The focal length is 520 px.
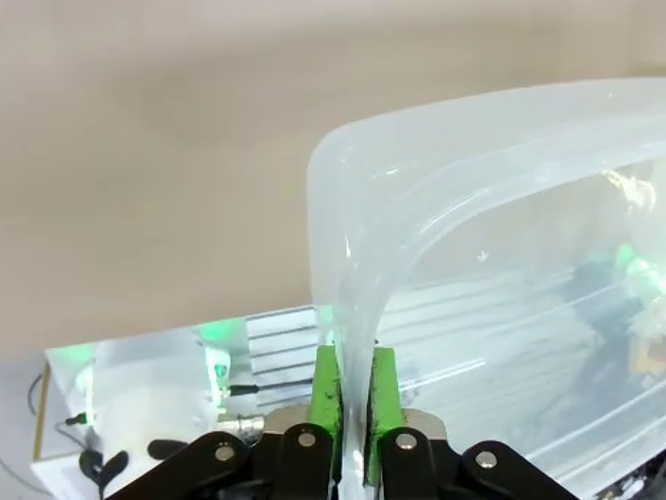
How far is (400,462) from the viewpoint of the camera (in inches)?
3.91

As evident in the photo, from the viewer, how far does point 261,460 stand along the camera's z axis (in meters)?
0.103

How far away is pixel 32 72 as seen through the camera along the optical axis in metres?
0.288

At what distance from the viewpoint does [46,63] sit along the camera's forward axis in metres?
0.290

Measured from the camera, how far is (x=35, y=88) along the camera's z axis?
29.4 cm

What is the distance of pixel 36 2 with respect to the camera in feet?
0.881
